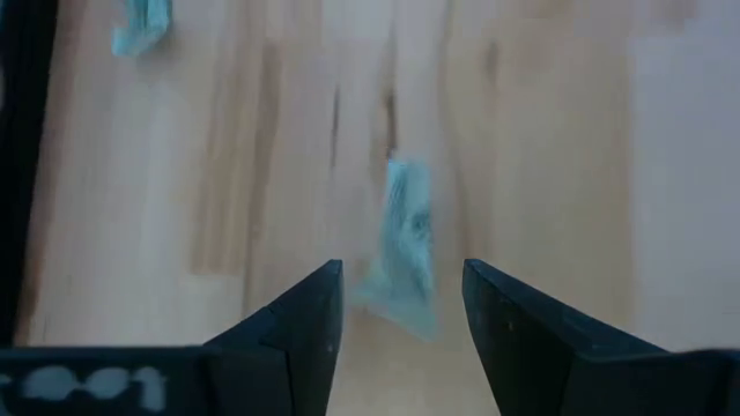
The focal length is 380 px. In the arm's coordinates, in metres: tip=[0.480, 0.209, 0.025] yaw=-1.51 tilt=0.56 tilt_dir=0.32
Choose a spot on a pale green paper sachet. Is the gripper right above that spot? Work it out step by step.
Pale green paper sachet: pixel (399, 260)
Where the gripper would land: (409, 277)
Error right in the image ≈ -0.004 m
Error up in the image ≈ 0.005 m
Image right, in the arm's axes = (cos(yaw), sin(yaw)) = (cos(-1.51), sin(-1.51)) = (0.061, -0.998)
Image up, in the arm's axes = (-sin(yaw), cos(yaw)) = (0.998, 0.061)
Move = error right · image right + error up · image up = -0.004 · (0.061, -0.998) + 0.005 · (0.998, 0.061) = (0.005, 0.004) m
Goal = tip + move = (0.480, 0.209) + (0.005, 0.004) = (0.485, 0.213) m
Distance to move = √(0.005² + 0.004²) = 0.006 m
Lined up (within 0.02 m)? 0.006 < 0.02, so yes
